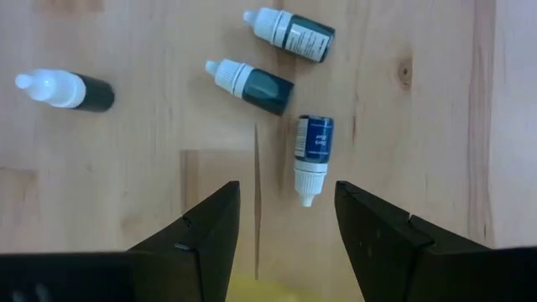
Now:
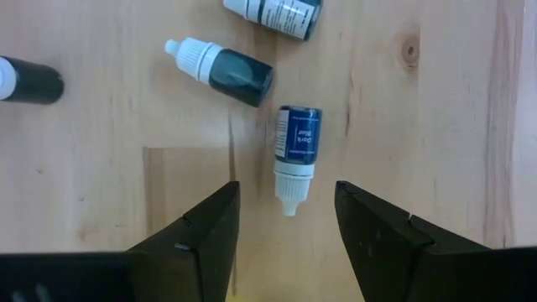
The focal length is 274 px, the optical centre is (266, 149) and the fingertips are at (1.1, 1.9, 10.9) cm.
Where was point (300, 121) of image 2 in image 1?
[317, 127]
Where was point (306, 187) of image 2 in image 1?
[321, 182]
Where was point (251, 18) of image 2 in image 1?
[276, 44]
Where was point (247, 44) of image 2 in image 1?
[272, 64]
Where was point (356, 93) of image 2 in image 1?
[361, 105]
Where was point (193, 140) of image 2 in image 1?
[224, 142]
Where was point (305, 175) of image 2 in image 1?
[320, 172]
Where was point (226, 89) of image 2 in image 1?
[256, 101]
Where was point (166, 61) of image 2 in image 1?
[205, 78]
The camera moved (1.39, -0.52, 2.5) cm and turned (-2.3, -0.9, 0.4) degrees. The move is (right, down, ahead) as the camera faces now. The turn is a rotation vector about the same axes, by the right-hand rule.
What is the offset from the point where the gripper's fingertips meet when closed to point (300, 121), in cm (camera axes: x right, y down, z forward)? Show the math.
In image 1: (317, 127)
Lens distortion: small
Without the rotation = (317, 127) rotated by (2.3, 0.9, -0.4) degrees = (321, 115)
Disparity in x = 321 − 300 = 21 px
Pixels from centre = 321 − 266 = 55 px
Depth = (focal length × move right − pixels from centre × move ahead) / disparity = (274 × 1.39 − 55 × 2.5) / 21 = (380.86 − 137.5) / 21 = 243.36 / 21 = 11.6 cm
Right of the camera = (x − centre x) × depth / focal length = (300 − 266) × 11.6 / 274 = 1.4 cm
Down from the camera = (y − centre y) × depth / focal length = (121 − 149) × 11.6 / 274 = -1.2 cm
Offset = (right, down, depth) − fingertips = (1.4, -1.2, 11.6) − (1.1, 1.9, 10.9) = (0.3, -3.1, 0.7) cm
Would the fingertips close on that exact spot? no
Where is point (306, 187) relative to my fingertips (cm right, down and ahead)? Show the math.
In image 1: (321, 182)
Lens distortion: small
Without the rotation = (321, 182) rotated by (2.3, 0.9, -0.4) degrees = (325, 171)
Disparity in x = 325 − 306 = 19 px
Pixels from centre = 325 − 266 = 59 px
Depth = (focal length × move right − pixels from centre × move ahead) / disparity = (274 × 1.39 − 59 × 2.5) / 19 = (380.86 − 147.5) / 19 = 233.36 / 19 = 12.3 cm
Right of the camera = (x − centre x) × depth / focal length = (306 − 266) × 12.3 / 274 = 1.8 cm
Down from the camera = (y − centre y) × depth / focal length = (187 − 149) × 12.3 / 274 = 1.7 cm
Offset = (right, down, depth) − fingertips = (1.8, 1.7, 12.3) − (1.1, 1.9, 10.9) = (0.7, -0.2, 1.4) cm
Would the fingertips close on that exact spot? maybe
